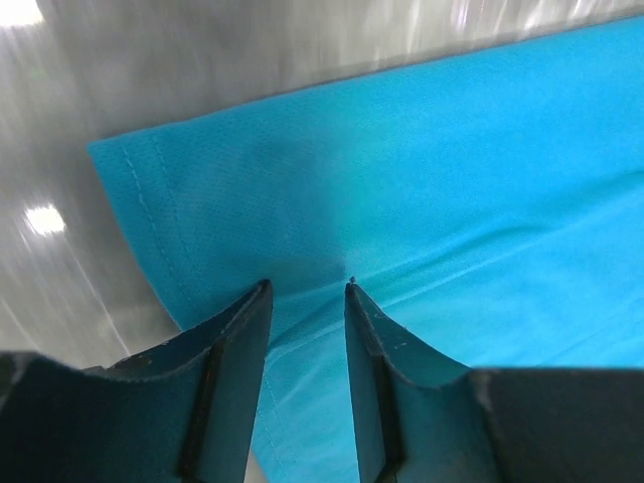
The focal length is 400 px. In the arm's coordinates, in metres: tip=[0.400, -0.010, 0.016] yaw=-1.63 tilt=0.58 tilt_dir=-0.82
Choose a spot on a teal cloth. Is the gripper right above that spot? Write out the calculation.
Teal cloth: pixel (470, 183)
Going straight down, the gripper lands at: (301, 285)
Offset right in the picture ≈ 0.073 m
Offset up in the picture ≈ 0.033 m
Picture right, in the arm's axes = (cos(yaw), sin(yaw)) = (cos(-1.63), sin(-1.63)) = (-0.059, -0.998)
Picture up, in the arm's axes = (-sin(yaw), cos(yaw)) = (0.998, -0.059)
Move = offset right × picture right + offset up × picture up = 0.073 × (-0.059, -0.998) + 0.033 × (0.998, -0.059) = (0.029, -0.075) m
Goal = tip + move = (0.400, -0.010) + (0.029, -0.075) = (0.429, -0.085) m
Length of the move = √(0.029² + (-0.075)²) = 0.080 m
Lined up (within 0.02 m)? 0.080 ≥ 0.02, so no
